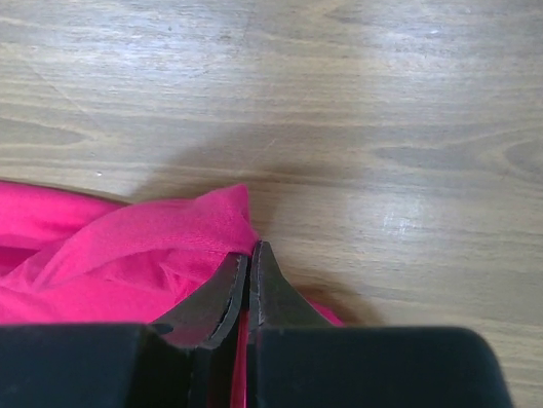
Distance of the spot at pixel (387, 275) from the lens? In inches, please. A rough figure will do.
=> approx. 8 inches
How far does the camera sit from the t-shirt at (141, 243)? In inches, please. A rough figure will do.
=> approx. 7 inches
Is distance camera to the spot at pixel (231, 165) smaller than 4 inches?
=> no
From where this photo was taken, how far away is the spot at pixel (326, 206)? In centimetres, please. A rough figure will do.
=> approx. 20 centimetres
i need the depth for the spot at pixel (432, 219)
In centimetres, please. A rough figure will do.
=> approx. 20 centimetres
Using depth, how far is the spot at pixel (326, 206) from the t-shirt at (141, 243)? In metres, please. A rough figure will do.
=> approx. 0.09 metres
